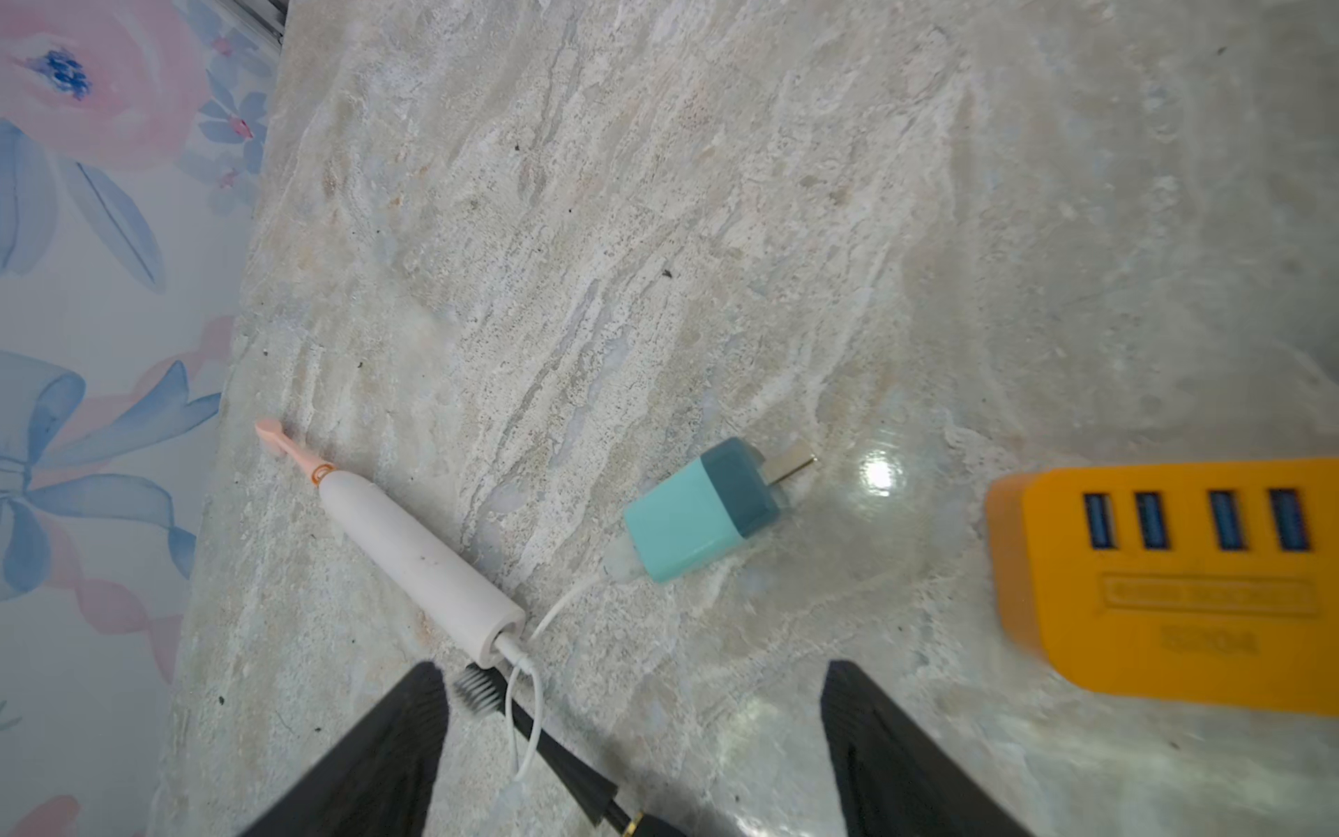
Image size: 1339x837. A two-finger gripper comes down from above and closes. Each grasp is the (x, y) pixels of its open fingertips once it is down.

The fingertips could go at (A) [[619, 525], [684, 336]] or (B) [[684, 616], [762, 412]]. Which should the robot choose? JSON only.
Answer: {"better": "B", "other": "slips"}

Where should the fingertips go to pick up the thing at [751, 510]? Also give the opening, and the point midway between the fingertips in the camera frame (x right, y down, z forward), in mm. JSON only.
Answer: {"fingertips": [[683, 451], [755, 582]], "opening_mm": 49, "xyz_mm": [27, 31, 168]}

